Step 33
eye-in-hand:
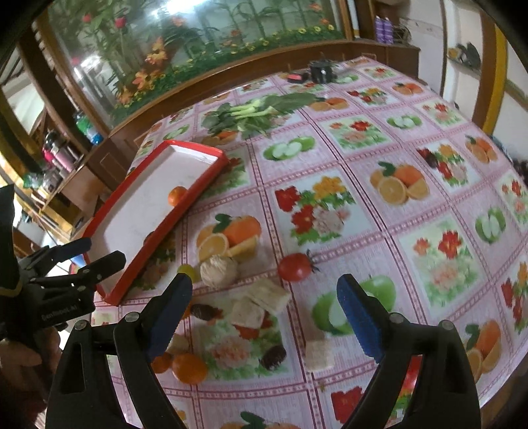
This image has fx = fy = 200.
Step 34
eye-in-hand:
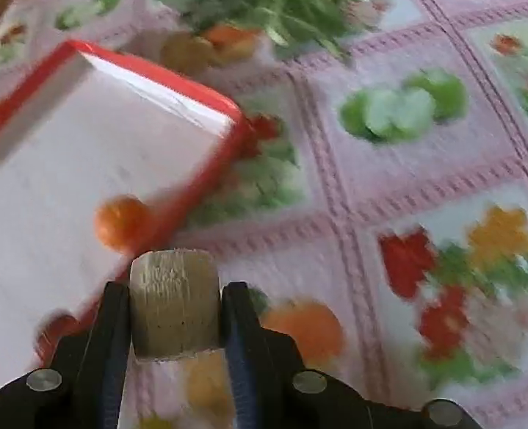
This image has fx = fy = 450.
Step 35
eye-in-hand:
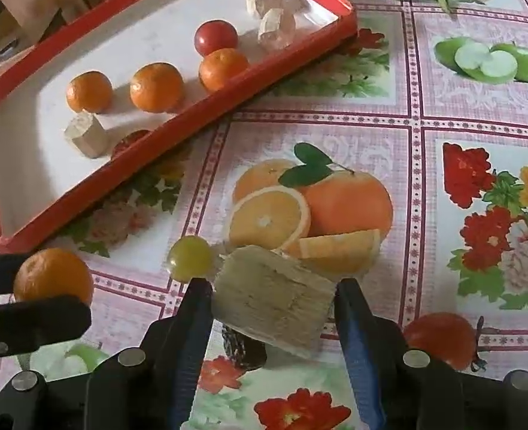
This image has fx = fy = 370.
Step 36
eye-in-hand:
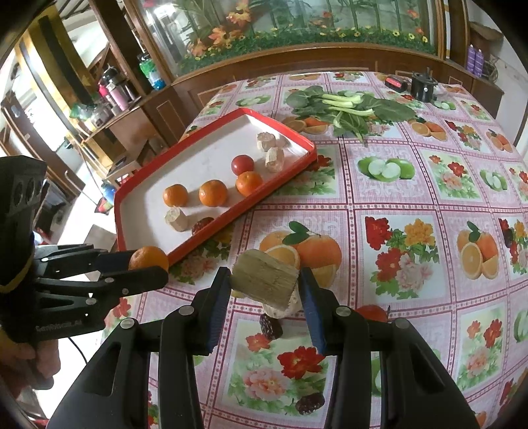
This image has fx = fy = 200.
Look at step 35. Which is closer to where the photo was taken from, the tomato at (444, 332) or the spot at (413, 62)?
The closer one is the tomato at (444, 332).
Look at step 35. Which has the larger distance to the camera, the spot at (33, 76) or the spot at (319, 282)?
The spot at (33, 76), by depth.
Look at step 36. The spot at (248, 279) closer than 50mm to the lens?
No
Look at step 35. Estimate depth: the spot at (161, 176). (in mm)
It's roughly 226mm from the lens.
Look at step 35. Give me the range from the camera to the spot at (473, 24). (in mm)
The camera is 223mm from the spot at (473, 24).
